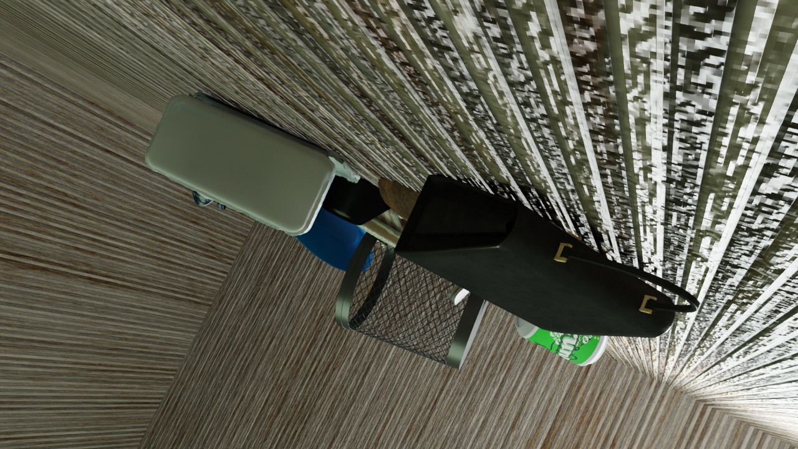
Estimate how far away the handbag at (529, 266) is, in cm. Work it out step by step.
Edge pixels: (412, 206), (664, 331)
True span ≈ 20.7 cm
Span in pixels = √((664 − 412)² + (331 − 206)²) = 281 px
Focal length ≈ 570 px
Depth = focal length × true span ÷ span in pixels = 570 × 20.7 ÷ 281 = 42.0 cm
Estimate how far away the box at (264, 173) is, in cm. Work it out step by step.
Edge pixels: (171, 99), (355, 181)
True span ≈ 22.7 cm
Span in pixels = √((355 − 171)² + (181 − 99)²) = 201 px
Depth = focal length × true span ÷ span in pixels = 570 × 22.7 ÷ 201 = 64.4 cm
